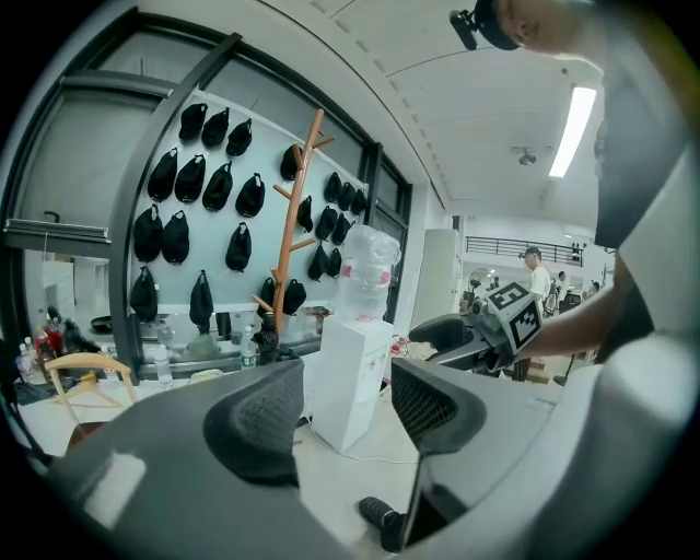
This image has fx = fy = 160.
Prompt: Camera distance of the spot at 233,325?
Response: 39.8 inches

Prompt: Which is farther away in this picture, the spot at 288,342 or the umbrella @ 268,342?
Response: The spot at 288,342

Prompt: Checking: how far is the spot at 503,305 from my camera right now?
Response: 7.6 inches

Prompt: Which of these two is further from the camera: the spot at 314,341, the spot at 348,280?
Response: The spot at 314,341

